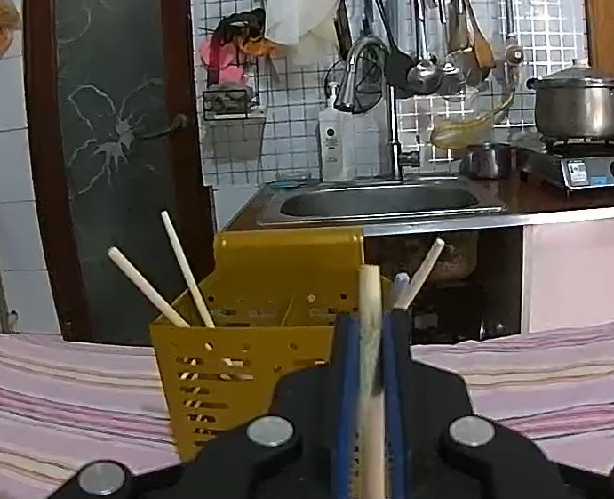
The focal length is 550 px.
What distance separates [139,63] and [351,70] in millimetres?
690

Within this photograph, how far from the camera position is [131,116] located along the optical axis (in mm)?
1668

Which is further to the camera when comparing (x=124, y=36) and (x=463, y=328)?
(x=124, y=36)

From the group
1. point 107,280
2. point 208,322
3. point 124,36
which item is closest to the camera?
point 208,322

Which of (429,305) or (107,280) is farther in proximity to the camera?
(107,280)

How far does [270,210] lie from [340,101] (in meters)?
0.435

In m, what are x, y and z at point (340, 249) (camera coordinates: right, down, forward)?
(0.023, 0.000, 0.378)

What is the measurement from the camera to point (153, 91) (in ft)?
5.366

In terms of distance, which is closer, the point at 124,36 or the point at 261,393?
the point at 261,393

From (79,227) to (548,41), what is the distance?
165.8cm

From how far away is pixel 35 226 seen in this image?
5.878 ft

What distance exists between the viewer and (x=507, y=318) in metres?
1.154

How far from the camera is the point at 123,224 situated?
177.3cm

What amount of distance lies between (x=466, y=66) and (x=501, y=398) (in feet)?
4.090

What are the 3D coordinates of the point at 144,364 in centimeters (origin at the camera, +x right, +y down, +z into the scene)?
(-16.7, 11.9, 53.7)

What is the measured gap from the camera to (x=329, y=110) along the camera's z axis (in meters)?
1.524

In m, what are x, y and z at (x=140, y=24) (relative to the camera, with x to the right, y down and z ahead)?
(-0.543, -0.693, 1.580)

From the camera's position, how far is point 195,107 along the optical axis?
1.624 metres

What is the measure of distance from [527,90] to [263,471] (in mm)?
1635

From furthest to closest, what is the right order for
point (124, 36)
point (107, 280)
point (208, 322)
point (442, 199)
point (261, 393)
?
point (107, 280) → point (124, 36) → point (442, 199) → point (208, 322) → point (261, 393)

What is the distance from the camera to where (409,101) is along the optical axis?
59.05 inches

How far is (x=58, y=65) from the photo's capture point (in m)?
1.642

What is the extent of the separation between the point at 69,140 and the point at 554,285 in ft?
5.031
